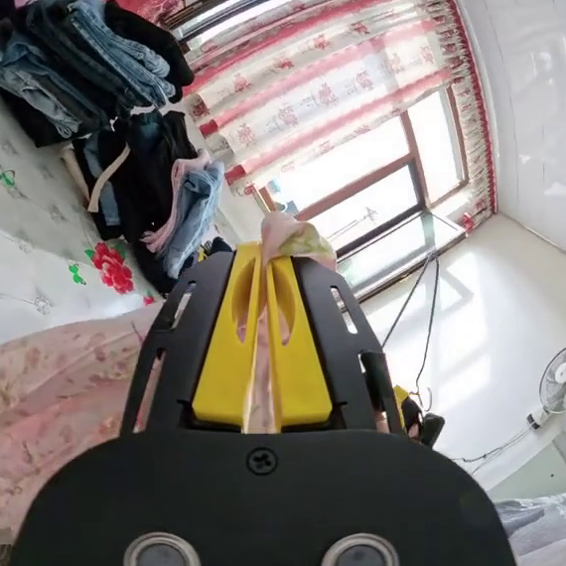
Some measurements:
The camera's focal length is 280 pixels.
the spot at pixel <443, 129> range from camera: 2.11 m
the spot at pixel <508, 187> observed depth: 2.11 m
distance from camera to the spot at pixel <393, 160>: 2.22 m
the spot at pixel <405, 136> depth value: 2.08 m
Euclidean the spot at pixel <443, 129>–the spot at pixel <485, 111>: 0.44 m
